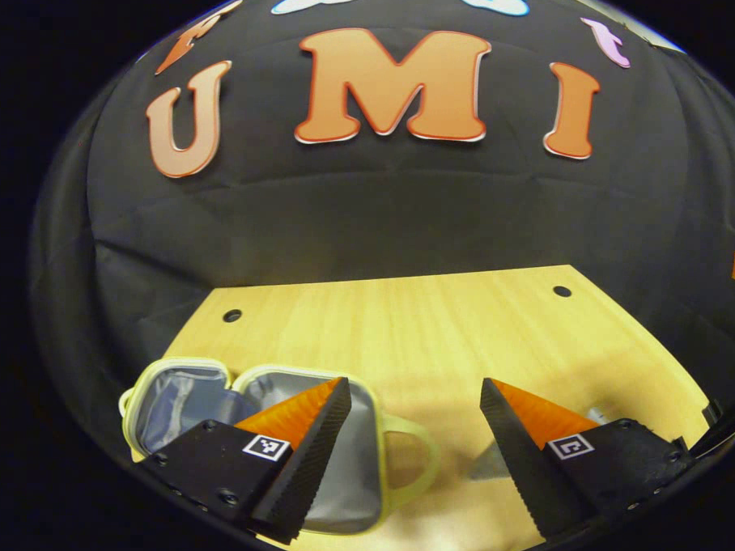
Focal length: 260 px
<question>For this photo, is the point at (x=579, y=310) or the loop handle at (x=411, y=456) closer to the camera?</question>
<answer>The loop handle at (x=411, y=456)</answer>
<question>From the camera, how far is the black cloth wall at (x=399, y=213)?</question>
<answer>55.4cm</answer>
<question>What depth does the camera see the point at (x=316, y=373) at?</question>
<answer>34.4cm</answer>
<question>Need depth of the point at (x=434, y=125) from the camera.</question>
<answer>40.8cm</answer>
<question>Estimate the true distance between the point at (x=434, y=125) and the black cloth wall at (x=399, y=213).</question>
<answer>22.9cm</answer>
